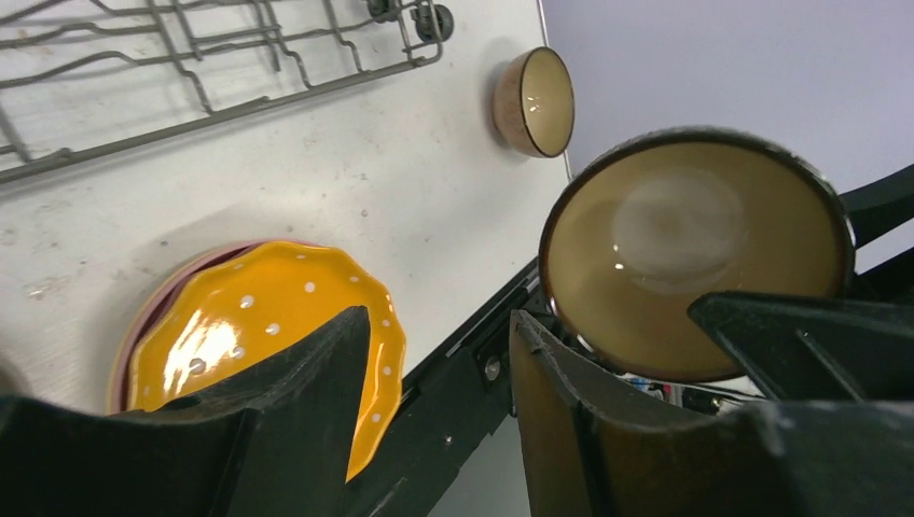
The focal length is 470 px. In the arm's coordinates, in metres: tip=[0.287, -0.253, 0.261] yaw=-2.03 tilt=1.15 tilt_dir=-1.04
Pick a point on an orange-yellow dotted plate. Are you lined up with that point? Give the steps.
Orange-yellow dotted plate: at (252, 304)
Where the gripper would land if lowered vertically: (193, 285)
Error right in the picture ~ 0.041 m
Error up in the picture ~ -0.014 m
Picture right, in the arm's axes = (cos(yaw), sin(yaw)) = (cos(-2.03), sin(-2.03)) = (-0.443, -0.896)
Picture up, in the arm's axes = (-sin(yaw), cos(yaw)) = (0.896, -0.443)
Move = error right * picture right + error up * picture up = 0.041 * (-0.443, -0.896) + (-0.014) * (0.896, -0.443) = (-0.031, -0.031) m
Target = tip + move = (0.287, -0.253) + (-0.031, -0.031) = (0.256, -0.284) m
Distance to move = sqrt((-0.031)**2 + (-0.031)**2) = 0.044 m
Lined up (within 0.02 m)? 0.044 >= 0.02, so no
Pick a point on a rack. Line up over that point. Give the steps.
Rack: at (96, 99)
Where the gripper would land if lowered vertically: (193, 285)
Error right in the picture ~ -0.035 m
Error up in the picture ~ 0.111 m
Picture right, in the arm's axes = (cos(yaw), sin(yaw)) = (cos(-2.03), sin(-2.03)) = (-0.443, -0.896)
Picture up, in the arm's axes = (-sin(yaw), cos(yaw)) = (0.896, -0.443)
Move = error right * picture right + error up * picture up = -0.035 * (-0.443, -0.896) + 0.111 * (0.896, -0.443) = (0.115, -0.018) m
Target = tip + move = (0.287, -0.253) + (0.115, -0.018) = (0.402, -0.271) m
Distance to move = sqrt(0.115**2 + (-0.018)**2) = 0.116 m
Lined up before the move (within 0.02 m)? 0.116 >= 0.02, so no
